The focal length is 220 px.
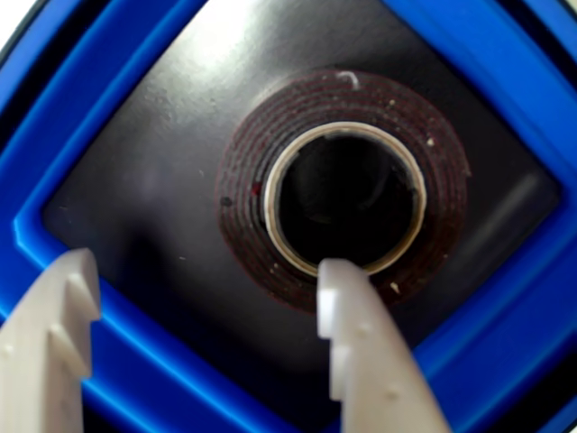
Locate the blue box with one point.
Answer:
(117, 127)

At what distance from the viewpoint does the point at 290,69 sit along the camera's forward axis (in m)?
0.108

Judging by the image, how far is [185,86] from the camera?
11.0cm

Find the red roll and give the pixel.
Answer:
[347,175]
